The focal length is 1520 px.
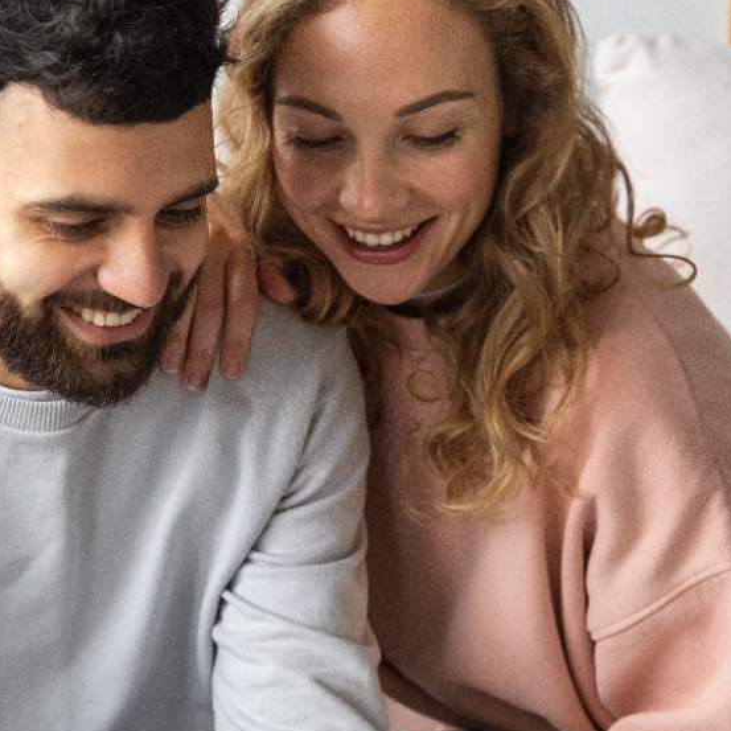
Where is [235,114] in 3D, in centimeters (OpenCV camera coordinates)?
(-10, -20, 121)

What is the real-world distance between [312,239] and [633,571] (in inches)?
14.4

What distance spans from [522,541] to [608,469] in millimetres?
98

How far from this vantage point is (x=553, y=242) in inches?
47.4

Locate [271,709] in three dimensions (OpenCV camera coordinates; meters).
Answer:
(-0.07, 0.26, 1.14)

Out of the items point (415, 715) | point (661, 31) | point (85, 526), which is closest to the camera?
point (85, 526)

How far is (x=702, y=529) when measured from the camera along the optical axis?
1.18 metres

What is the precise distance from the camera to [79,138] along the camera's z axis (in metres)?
0.95

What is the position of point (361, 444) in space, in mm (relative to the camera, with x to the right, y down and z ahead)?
(-3, 64, 1222)

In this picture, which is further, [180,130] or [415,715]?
[415,715]

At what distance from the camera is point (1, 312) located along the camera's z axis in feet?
3.32

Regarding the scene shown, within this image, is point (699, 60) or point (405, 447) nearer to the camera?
point (405, 447)

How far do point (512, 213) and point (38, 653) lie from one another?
1.65 feet

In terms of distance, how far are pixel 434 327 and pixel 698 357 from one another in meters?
0.21

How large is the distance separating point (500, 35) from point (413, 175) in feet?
0.41

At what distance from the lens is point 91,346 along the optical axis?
103 centimetres

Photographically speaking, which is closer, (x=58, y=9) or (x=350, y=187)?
(x=58, y=9)

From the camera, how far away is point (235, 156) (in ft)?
4.10

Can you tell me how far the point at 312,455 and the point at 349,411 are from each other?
51 mm

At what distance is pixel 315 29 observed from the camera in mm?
1129

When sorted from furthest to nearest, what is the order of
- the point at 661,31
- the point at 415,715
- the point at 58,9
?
the point at 661,31, the point at 415,715, the point at 58,9

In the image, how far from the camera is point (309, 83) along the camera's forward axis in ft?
3.71

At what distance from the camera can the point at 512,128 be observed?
1217mm
